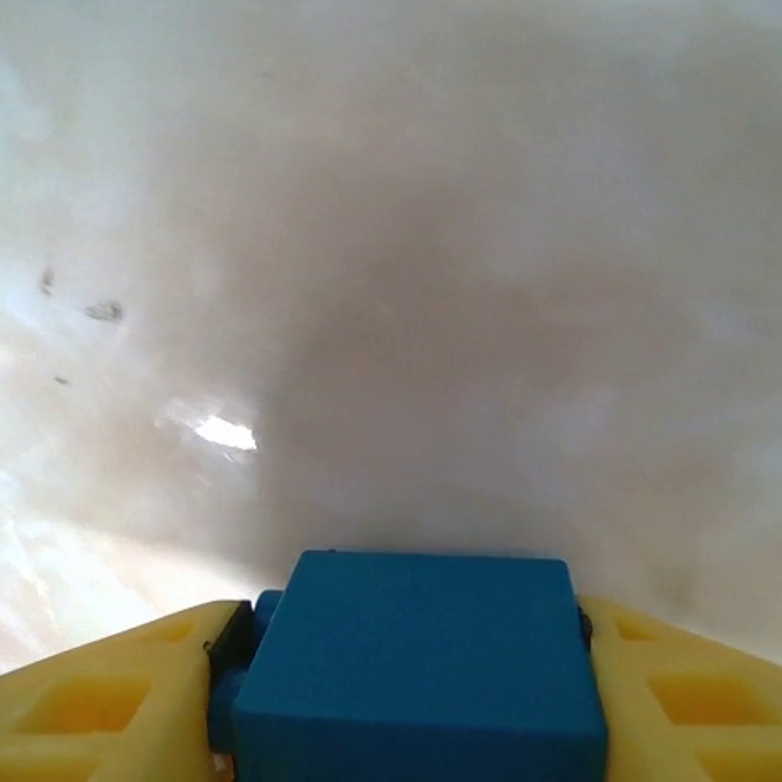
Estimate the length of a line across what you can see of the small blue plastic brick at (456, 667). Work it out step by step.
Physical size ≈ 3.7 cm
Endpoints: (250, 667), (589, 667)
Size in the image = 589 - 250 = 339 px
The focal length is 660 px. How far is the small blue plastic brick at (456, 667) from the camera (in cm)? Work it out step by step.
Distance from the camera = focal length * physical size / size in the image = 660 * 3.7 / 339 = 7.2 cm
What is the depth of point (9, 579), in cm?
11.6
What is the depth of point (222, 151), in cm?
8.9
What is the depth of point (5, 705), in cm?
6.3
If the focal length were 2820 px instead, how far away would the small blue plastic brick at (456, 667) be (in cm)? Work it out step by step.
Distance from the camera = focal length * physical size / size in the image = 2820 * 3.7 / 339 = 30.8 cm
